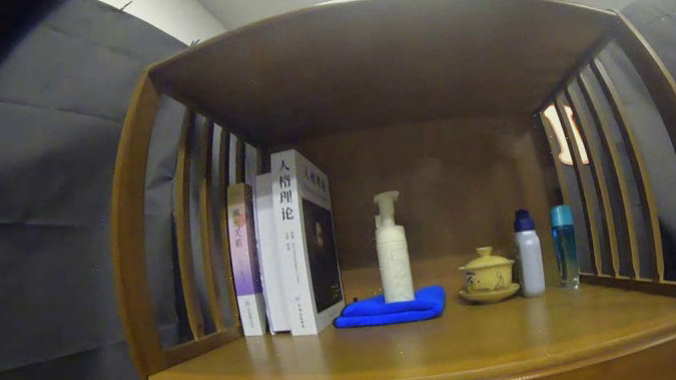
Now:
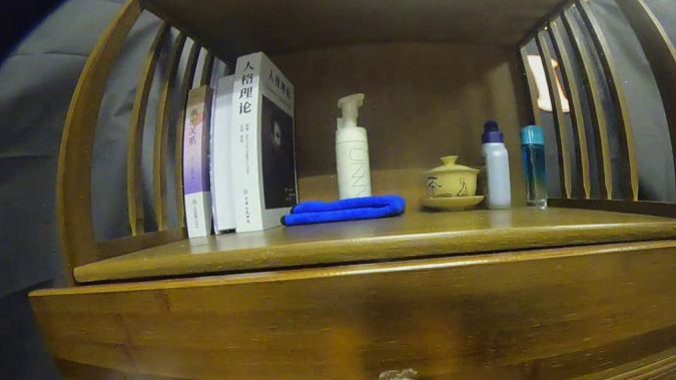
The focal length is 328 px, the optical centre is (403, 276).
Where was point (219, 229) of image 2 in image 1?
[275, 330]
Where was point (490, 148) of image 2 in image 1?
[522, 237]
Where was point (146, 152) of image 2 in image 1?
[195, 251]
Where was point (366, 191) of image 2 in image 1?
[408, 289]
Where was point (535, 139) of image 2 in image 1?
[564, 220]
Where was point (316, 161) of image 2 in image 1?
[357, 251]
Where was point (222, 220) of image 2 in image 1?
[277, 322]
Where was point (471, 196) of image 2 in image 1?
[507, 287]
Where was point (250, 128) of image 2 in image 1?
[295, 236]
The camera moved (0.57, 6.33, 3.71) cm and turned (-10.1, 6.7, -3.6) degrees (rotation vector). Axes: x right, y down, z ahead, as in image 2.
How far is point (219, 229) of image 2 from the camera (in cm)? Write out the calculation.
Match in image 1: (275, 330)
Lens distortion: too large to triangulate
Depth ≈ 35.4 cm
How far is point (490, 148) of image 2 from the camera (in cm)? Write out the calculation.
Match in image 1: (522, 237)
Lens distortion: too large to triangulate
Depth ≈ 39.2 cm
